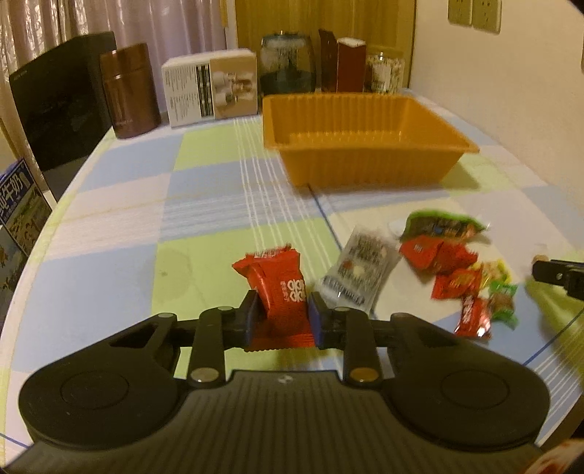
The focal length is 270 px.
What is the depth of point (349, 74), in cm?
51.7
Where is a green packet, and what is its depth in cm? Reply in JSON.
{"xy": [438, 226], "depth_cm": 23.2}
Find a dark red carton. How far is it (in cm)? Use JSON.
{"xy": [350, 64], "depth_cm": 49.9}
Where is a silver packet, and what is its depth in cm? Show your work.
Position in the image: (360, 270)
Edges: (336, 261), (383, 284)
Size in pixels = √((383 - 336)² + (284 - 261)²) = 52 px
Physical size ≈ 4.2 cm
Distance from the camera = focal length · physical size / size in pixels = 270 · 4.2 / 52 = 21.8 cm
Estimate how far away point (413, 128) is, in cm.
40.4
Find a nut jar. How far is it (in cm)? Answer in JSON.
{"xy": [385, 73], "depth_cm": 54.0}
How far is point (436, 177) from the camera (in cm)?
31.8
